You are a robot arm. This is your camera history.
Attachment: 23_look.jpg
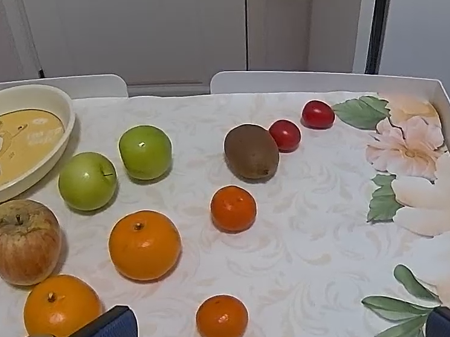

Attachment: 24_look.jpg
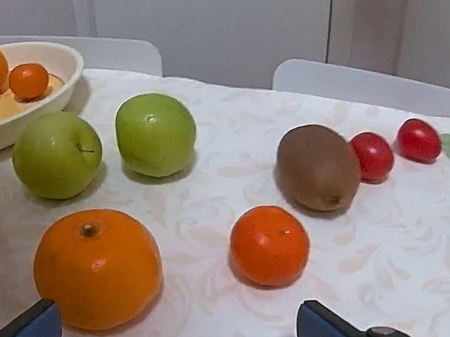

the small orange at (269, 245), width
The width of the small orange at (269, 245) is 3.9 cm.
